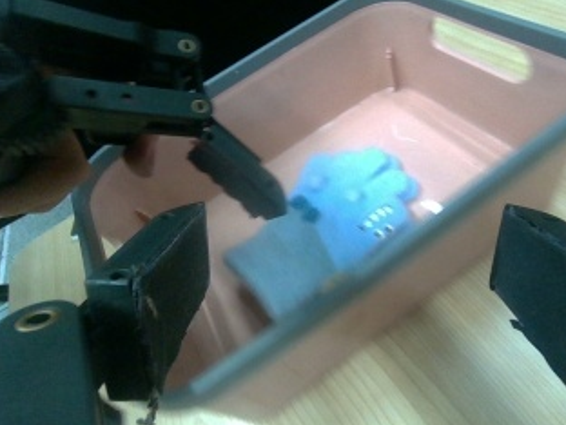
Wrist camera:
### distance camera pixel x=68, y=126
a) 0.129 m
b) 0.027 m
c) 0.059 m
a) 0.129 m

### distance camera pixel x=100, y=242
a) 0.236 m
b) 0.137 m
a) 0.236 m

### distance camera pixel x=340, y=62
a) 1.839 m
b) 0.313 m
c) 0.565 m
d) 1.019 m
b) 0.313 m

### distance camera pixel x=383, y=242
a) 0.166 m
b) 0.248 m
b) 0.248 m

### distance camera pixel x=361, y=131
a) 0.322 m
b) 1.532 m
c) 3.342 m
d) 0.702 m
a) 0.322 m

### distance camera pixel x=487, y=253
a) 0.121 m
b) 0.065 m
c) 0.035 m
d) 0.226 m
d) 0.226 m

